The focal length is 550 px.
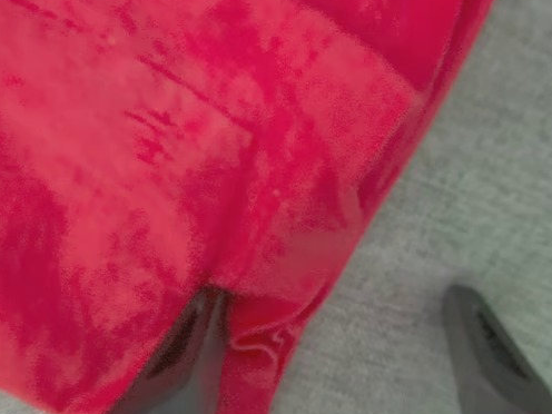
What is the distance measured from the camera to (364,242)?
8.9 centimetres

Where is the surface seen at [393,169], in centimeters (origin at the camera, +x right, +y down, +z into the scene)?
(1.8, -0.6, 8.5)

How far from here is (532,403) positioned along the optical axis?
7.2cm

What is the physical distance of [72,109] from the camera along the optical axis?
0.091m

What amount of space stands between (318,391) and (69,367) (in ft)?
0.148

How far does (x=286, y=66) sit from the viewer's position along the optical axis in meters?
0.083

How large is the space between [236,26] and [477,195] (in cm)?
4.5

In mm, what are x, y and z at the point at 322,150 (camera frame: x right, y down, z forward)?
(7, -8, 83)

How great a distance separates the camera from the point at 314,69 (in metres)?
0.081

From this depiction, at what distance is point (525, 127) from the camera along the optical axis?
0.081 m

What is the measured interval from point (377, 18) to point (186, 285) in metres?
0.052

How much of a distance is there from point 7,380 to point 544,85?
0.103 metres

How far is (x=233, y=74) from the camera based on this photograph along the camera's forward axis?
0.085m

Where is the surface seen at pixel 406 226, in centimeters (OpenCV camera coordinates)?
(2.1, 0.3, 8.8)

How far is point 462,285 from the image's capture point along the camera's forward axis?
88mm

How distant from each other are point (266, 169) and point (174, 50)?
22mm

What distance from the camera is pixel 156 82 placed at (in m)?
0.088
